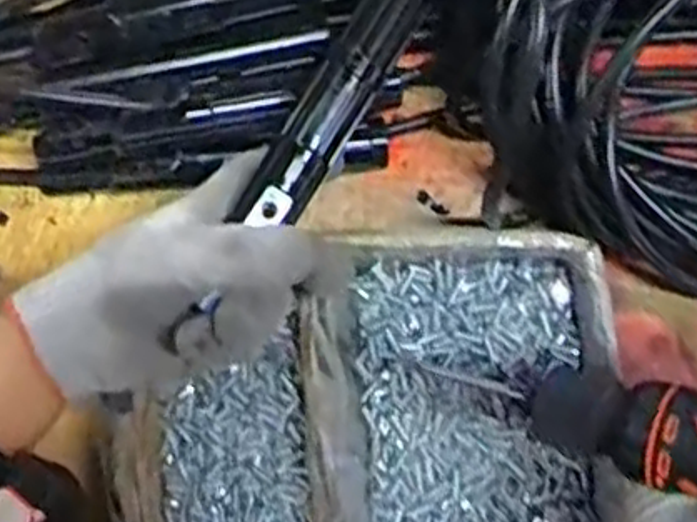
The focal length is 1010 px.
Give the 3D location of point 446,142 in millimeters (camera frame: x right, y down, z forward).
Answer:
(59, -72, 617)

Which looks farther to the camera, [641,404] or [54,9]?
[54,9]

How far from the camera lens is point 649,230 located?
547 mm

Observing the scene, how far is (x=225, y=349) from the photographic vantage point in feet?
1.533

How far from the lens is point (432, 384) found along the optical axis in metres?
0.543

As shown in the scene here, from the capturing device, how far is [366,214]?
593 mm

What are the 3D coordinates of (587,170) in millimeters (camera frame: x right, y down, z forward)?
(129, -48, 548)

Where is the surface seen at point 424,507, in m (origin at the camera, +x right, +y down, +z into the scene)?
(0.041, 0.132, 0.539)

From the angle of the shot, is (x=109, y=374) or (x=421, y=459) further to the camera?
(x=421, y=459)

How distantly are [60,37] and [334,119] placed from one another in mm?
152

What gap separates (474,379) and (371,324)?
6.3cm

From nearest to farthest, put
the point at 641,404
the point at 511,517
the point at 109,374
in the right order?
the point at 641,404 < the point at 109,374 < the point at 511,517

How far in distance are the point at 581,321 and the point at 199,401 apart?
0.691 ft

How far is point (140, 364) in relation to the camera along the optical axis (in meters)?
0.481

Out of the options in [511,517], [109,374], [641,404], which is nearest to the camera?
[641,404]

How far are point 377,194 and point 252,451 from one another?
0.545 ft

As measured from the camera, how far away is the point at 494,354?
555 mm

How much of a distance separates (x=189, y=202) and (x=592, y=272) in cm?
21.1

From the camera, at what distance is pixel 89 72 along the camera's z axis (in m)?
0.527

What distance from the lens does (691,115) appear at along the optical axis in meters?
0.615

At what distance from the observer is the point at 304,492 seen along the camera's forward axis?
0.526 m

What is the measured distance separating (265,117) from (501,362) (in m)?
0.183

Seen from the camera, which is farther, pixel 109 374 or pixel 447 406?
pixel 447 406
